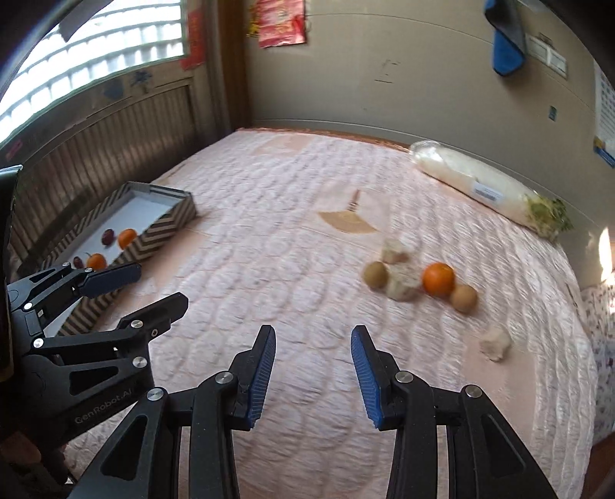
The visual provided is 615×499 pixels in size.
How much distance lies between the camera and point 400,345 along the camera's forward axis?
178mm

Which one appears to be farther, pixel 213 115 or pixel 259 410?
pixel 213 115

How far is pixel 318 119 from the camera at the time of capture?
66.4 centimetres

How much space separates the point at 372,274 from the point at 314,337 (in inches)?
2.97

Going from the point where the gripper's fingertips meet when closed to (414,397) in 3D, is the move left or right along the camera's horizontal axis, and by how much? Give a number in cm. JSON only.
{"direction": "right", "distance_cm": 3.4}

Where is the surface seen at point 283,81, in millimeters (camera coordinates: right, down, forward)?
(-86, -634, 593)

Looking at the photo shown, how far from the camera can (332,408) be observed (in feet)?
0.484

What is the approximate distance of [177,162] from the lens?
0.565 meters

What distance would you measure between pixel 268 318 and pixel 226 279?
0.212ft

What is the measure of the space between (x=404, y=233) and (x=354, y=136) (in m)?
0.378

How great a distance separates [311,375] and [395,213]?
23.4 centimetres

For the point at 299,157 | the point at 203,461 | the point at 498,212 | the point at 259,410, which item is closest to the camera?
the point at 203,461

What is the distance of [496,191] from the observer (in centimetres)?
27.6

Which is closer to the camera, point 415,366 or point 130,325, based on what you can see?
point 130,325

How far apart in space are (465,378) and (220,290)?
0.776 ft

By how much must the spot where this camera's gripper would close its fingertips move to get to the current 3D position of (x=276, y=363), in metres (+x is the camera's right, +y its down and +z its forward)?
(-0.026, 0.033, 0.042)

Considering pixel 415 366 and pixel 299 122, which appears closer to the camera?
pixel 415 366

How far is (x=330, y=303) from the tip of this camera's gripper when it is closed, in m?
0.081

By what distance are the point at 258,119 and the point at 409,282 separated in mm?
828

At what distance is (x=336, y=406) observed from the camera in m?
0.148

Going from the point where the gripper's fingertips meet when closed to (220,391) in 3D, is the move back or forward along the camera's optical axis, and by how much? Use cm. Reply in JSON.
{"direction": "back", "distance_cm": 6.2}

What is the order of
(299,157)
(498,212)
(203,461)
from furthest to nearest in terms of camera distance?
(299,157) > (498,212) > (203,461)

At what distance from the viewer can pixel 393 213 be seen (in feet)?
0.969

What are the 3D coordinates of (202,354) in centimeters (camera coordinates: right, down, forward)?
(-8.8, 6.8, 17.4)

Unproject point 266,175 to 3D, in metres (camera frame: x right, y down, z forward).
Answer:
(-0.071, -0.163, 0.368)

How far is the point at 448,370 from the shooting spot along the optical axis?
0.158 m

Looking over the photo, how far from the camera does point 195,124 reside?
0.564m
